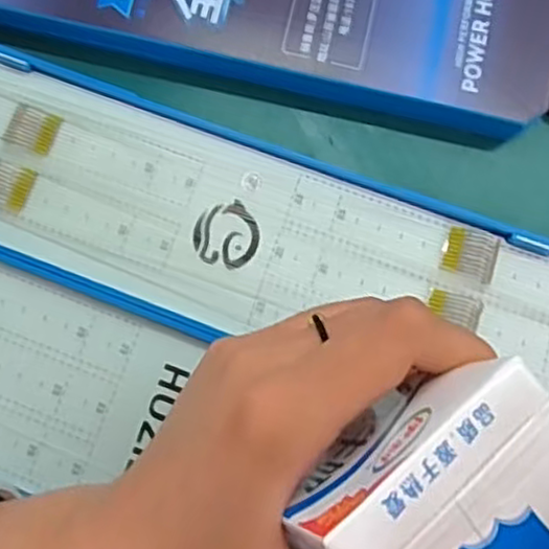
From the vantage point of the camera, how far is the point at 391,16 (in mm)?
314

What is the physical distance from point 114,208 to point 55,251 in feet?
0.105

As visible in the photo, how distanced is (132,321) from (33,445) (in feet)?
0.210

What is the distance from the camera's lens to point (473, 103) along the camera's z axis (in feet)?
1.029

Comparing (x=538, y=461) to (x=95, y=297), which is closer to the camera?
(x=538, y=461)

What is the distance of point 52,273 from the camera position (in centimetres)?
30.9

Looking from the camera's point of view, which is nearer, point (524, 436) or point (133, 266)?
point (524, 436)

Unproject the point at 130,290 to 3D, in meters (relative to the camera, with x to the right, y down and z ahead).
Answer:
(-0.064, 0.006, 0.310)

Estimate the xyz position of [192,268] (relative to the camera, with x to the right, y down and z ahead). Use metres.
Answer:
(-0.037, -0.004, 0.312)

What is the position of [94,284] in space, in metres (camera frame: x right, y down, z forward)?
(-0.080, 0.004, 0.310)

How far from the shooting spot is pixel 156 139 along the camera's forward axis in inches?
12.63

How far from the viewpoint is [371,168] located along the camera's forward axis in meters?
0.328

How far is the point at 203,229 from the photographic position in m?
0.315

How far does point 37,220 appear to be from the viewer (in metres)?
0.311

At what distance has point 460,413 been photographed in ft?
0.563

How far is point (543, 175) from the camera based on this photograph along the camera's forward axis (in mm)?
332

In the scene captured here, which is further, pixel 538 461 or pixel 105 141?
pixel 105 141

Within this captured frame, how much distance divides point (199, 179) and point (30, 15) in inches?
4.30

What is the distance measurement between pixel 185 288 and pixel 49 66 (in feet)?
0.401

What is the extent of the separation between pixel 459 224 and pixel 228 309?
10.8 cm

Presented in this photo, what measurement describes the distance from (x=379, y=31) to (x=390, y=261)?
102mm
